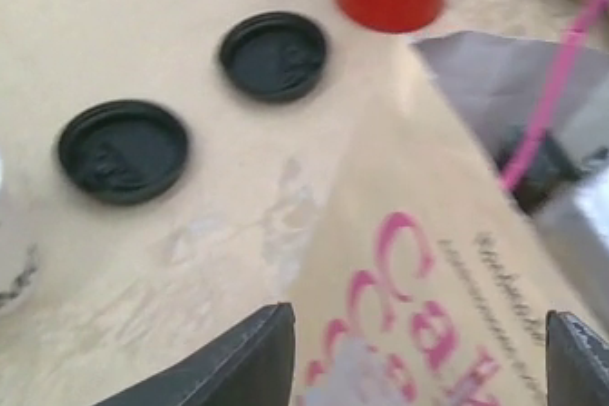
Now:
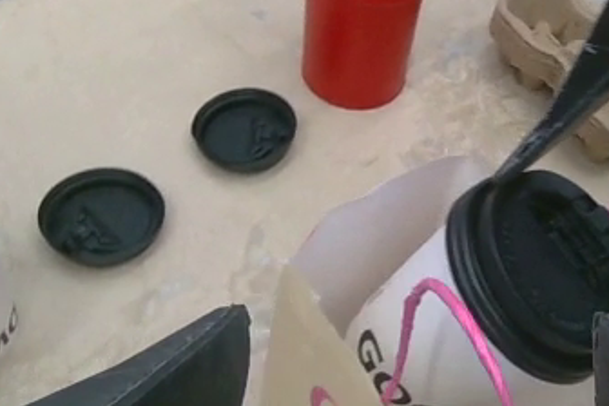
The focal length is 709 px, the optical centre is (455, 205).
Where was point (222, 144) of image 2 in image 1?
[249, 72]
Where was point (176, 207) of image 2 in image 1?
[203, 140]
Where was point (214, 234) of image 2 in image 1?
[245, 168]
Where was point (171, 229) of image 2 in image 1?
[198, 163]
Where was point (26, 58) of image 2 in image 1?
out of view
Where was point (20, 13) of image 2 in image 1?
out of view
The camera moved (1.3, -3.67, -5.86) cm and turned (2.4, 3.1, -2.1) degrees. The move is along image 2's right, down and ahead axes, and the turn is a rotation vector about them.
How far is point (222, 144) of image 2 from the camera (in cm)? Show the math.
In image 1: (249, 72)
Lens distortion: small
Without the rotation = (249, 72) rotated by (-2.4, -3.1, 2.1) degrees = (213, 92)
Disparity in y = 92 - 144 = -52 px
Pixels from centre = 92 - 205 = -113 px
Depth = (focal length × move down - pixels from centre × move ahead) / disparity = (709 × (-3.67) - (-113) × (-5.86)) / (-52) = (-2602.03 - 662.18) / (-52) = -3264.21 / (-52) = 62.8 cm
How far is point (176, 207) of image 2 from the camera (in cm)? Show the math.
In image 1: (203, 140)
Lens distortion: small
Without the rotation = (203, 140) rotated by (-2.4, -3.1, 2.1) degrees = (162, 159)
Disparity in y = 159 - 207 = -48 px
Pixels from centre = 159 - 205 = -46 px
Depth = (focal length × move down - pixels from centre × move ahead) / disparity = (709 × (-3.67) - (-46) × (-5.86)) / (-48) = (-2602.03 - 269.56) / (-48) = -2871.59 / (-48) = 59.8 cm
